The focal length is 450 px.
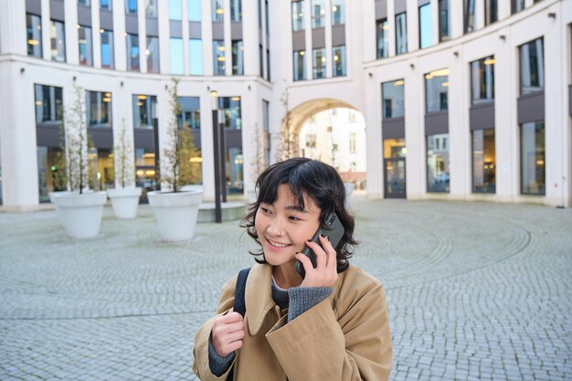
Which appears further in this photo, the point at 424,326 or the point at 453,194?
the point at 453,194

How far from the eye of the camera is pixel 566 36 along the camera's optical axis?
19.6m

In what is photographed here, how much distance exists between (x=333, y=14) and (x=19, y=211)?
85.4 feet

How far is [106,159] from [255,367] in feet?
108

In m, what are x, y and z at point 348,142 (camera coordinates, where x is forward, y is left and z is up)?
(65.62, -9.06, 7.01)

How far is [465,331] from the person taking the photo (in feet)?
17.1

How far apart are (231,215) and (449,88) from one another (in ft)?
55.0

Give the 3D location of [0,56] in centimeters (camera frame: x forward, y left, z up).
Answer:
(2612, 1646, 774)

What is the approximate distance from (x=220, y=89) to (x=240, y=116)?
2.56 metres

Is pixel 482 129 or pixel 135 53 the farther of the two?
pixel 135 53

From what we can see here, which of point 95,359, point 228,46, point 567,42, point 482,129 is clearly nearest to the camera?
point 95,359

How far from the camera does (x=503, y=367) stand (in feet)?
13.9

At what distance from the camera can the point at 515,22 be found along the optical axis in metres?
22.7

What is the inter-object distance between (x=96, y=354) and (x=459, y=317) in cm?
432

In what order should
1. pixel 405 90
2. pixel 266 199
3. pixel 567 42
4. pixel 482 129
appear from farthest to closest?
pixel 405 90 > pixel 482 129 > pixel 567 42 > pixel 266 199

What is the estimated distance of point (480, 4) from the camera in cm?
2509

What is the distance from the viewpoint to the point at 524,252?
1007cm

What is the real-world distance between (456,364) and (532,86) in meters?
21.9

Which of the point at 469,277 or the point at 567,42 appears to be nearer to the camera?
the point at 469,277

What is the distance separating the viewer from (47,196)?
28.0 m

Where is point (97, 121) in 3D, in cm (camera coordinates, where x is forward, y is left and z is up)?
(3123, 1300, 472)

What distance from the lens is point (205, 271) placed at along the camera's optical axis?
9.09 meters

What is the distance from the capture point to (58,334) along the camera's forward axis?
5.54m
